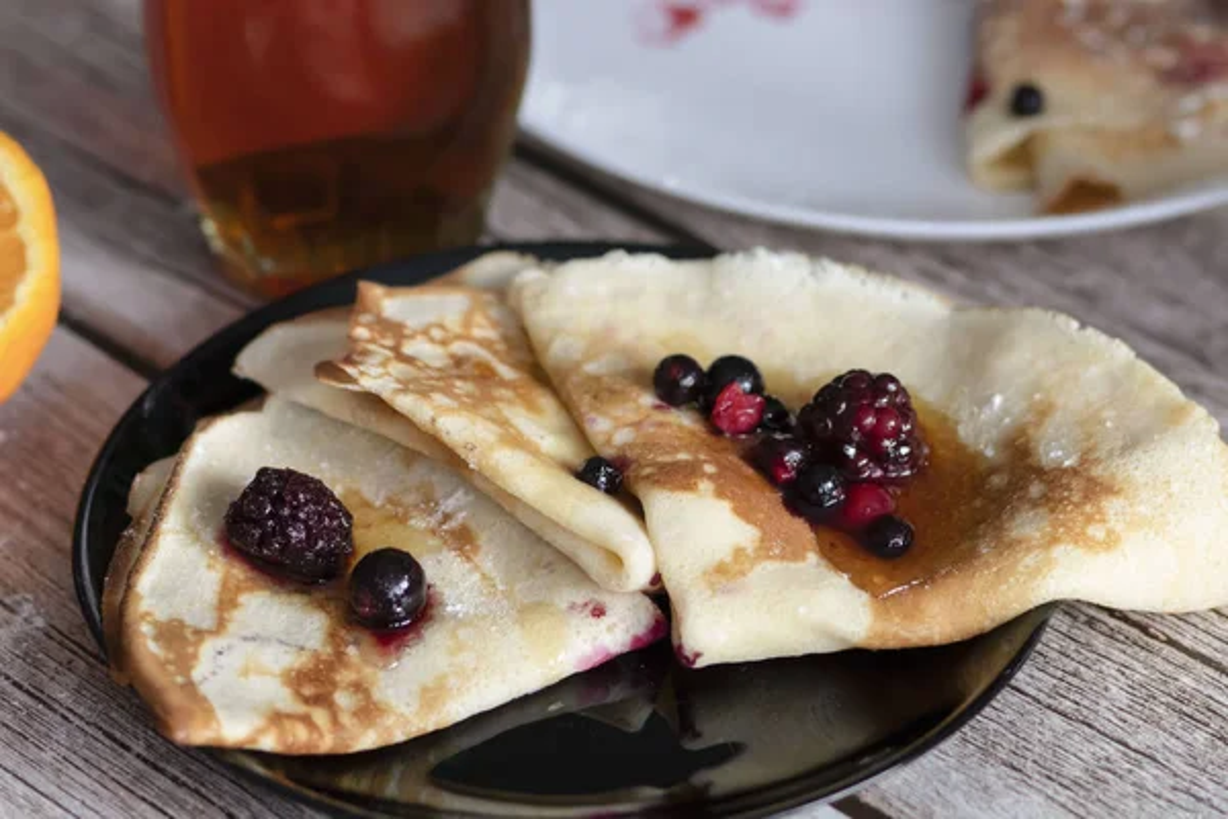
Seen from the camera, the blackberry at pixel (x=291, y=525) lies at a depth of 46 cm.
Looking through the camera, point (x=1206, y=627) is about 50 cm away.
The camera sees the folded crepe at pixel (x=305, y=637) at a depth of 45 cm.
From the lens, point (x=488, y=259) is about 55 cm away.
